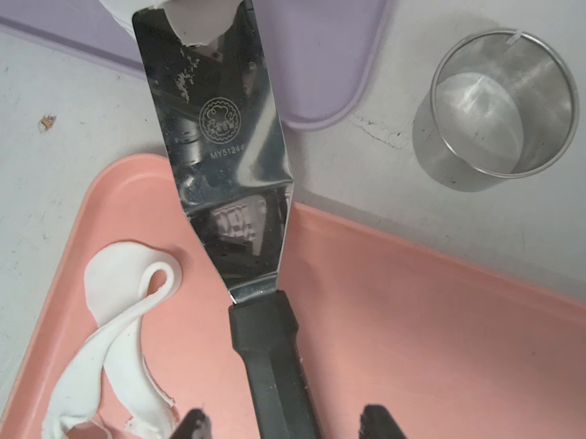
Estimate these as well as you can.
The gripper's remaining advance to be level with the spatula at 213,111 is 105 millimetres.
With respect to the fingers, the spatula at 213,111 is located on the left.
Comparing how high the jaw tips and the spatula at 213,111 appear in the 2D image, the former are lower.
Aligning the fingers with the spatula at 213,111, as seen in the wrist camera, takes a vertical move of 57 millimetres up.
